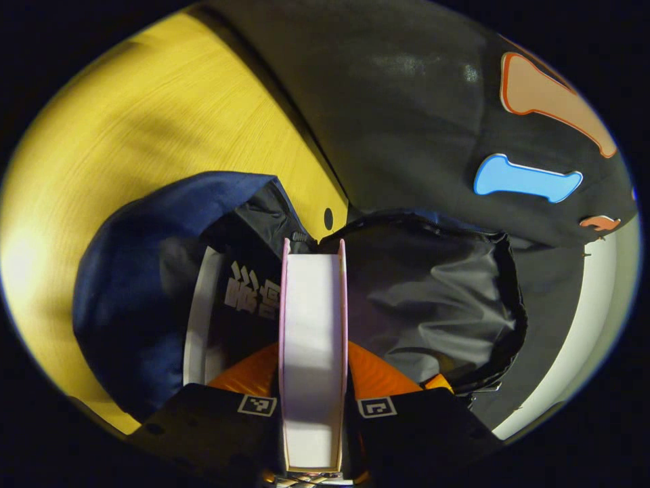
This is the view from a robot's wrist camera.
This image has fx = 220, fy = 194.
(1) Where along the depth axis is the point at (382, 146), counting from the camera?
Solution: approx. 334 millimetres
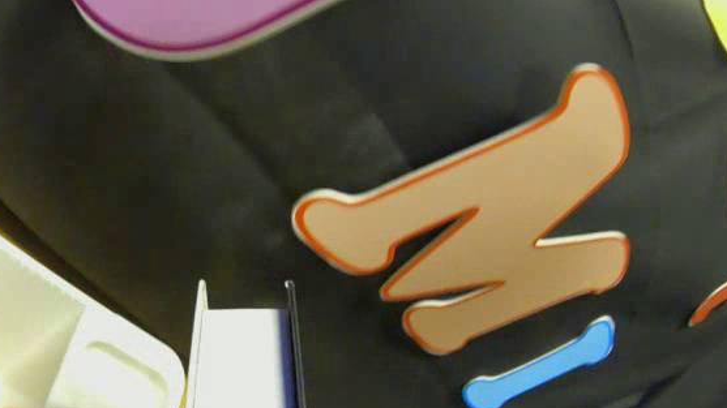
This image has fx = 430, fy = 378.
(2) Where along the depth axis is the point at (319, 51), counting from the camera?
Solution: approx. 272 millimetres
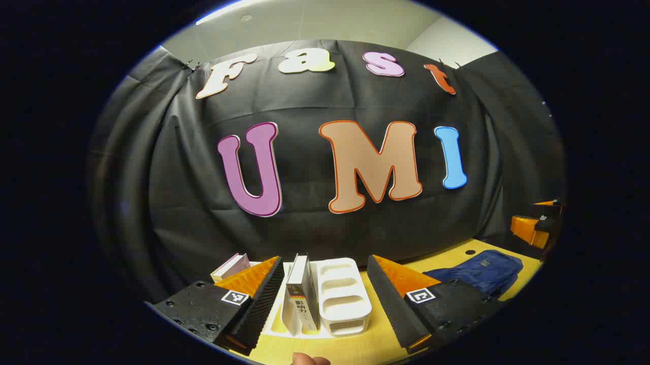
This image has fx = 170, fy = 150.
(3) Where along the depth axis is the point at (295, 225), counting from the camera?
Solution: approx. 498 millimetres
